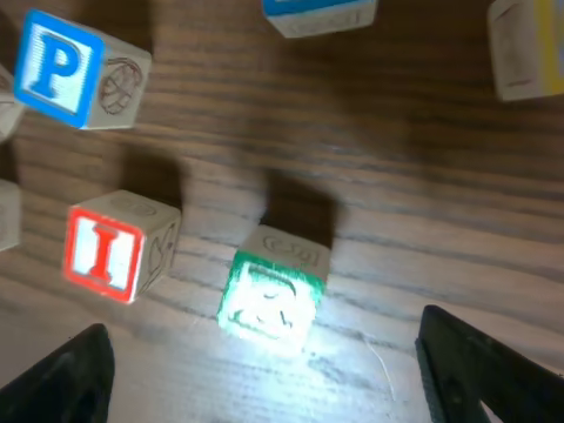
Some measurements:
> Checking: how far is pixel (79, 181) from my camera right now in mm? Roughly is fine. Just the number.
159
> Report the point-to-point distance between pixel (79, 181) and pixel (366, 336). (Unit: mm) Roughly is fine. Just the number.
136
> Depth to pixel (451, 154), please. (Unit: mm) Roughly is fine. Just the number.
131
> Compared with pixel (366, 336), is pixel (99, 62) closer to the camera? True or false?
True
